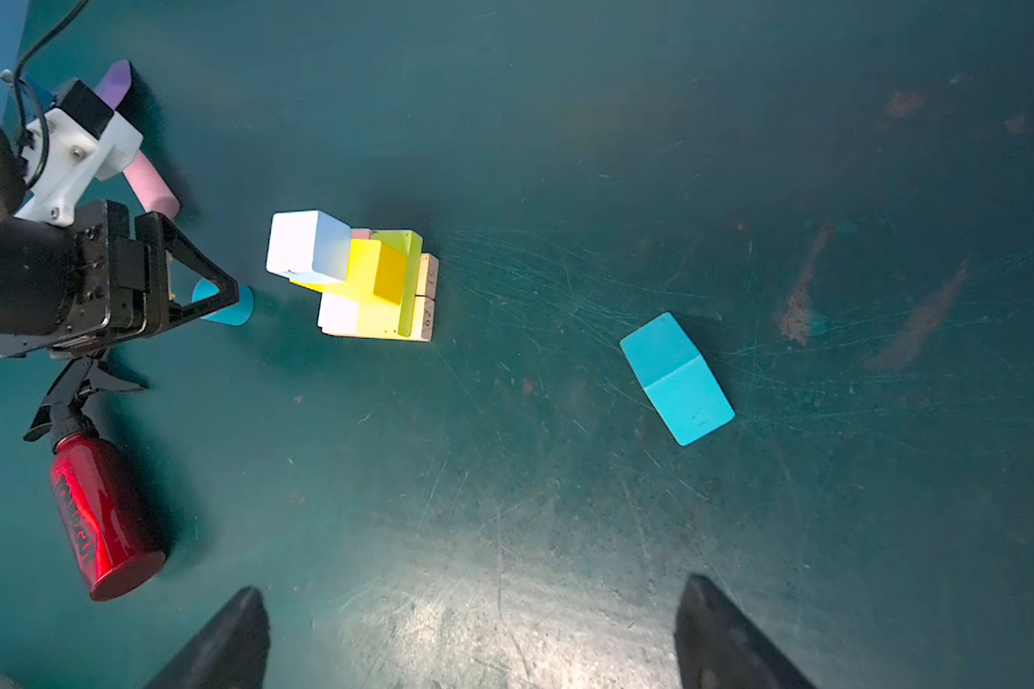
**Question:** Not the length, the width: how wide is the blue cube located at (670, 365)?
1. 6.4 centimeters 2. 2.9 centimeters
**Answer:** 2

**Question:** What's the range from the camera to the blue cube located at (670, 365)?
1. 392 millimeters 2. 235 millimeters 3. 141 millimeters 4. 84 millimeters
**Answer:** 2

